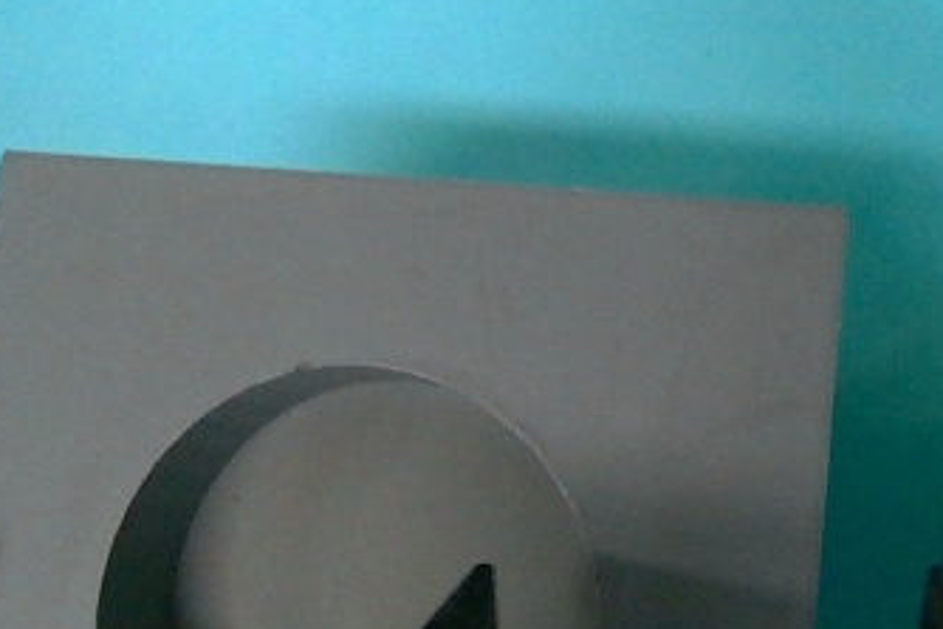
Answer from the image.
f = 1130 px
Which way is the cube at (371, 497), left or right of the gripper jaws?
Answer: left
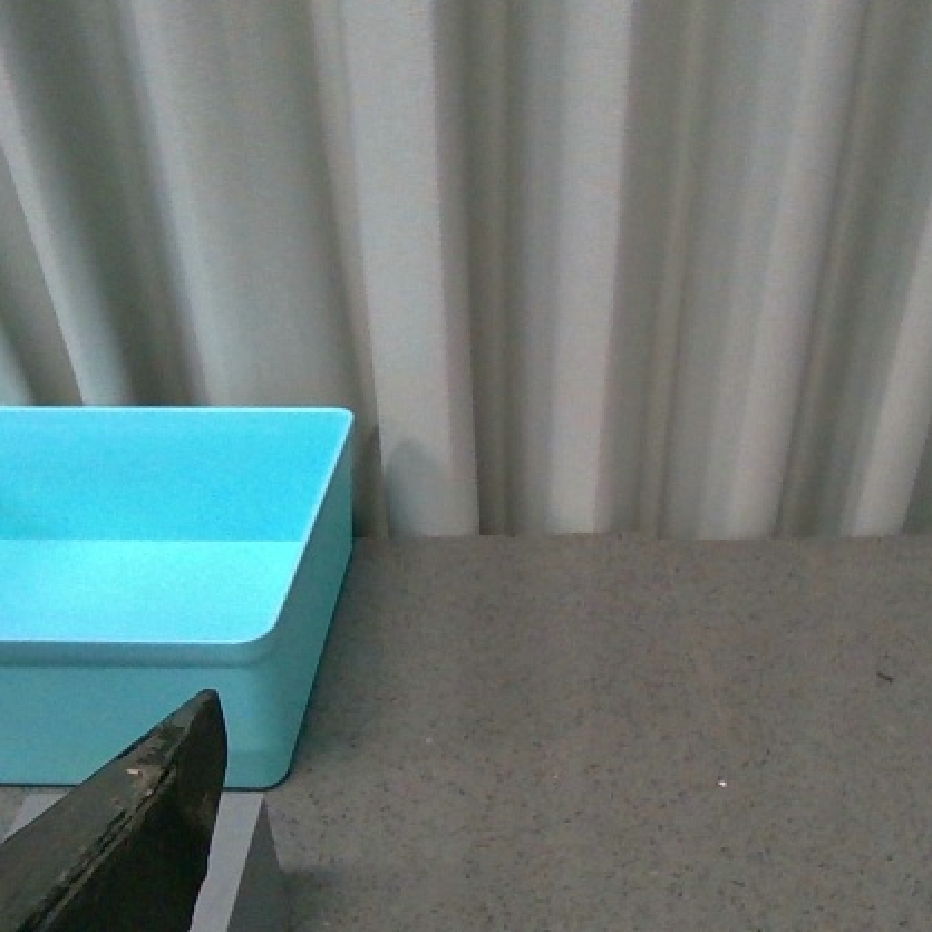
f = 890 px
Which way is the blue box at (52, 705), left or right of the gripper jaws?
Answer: left
